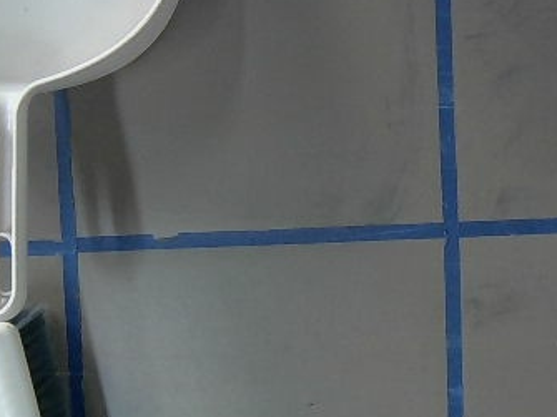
Question: camera to the spot at (549,165) distance pls
Answer: 47.0 cm.

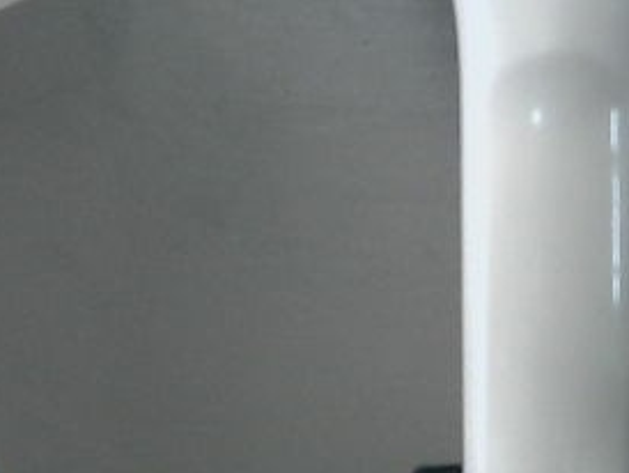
Question: camera to the spot at (76,292) distance pls
Answer: 23.5 cm.

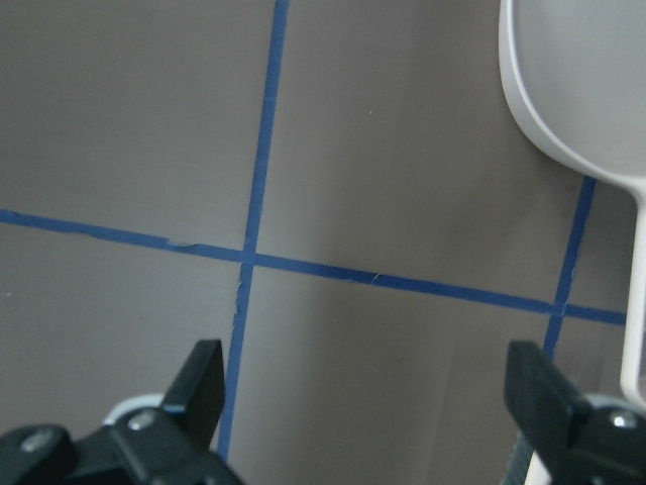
Question: camera to the spot at (349,147) distance pls
Answer: 33.9 cm.

